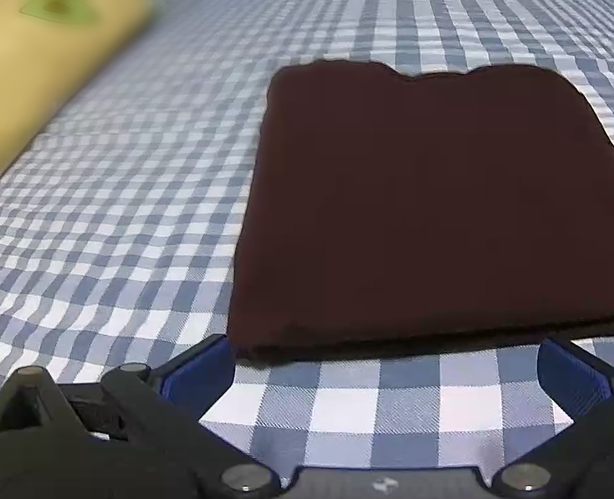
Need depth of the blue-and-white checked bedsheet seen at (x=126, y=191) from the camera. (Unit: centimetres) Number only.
41.3
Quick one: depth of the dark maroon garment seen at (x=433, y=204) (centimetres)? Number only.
28.5
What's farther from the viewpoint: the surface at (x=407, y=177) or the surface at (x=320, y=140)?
surface at (x=320, y=140)
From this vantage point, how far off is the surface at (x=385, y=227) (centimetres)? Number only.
27.6
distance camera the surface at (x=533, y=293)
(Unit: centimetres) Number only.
23.1
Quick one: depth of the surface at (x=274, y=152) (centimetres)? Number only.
35.2
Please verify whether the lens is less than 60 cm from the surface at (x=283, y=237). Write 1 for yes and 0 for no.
1
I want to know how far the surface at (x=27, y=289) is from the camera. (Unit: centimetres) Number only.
33.2
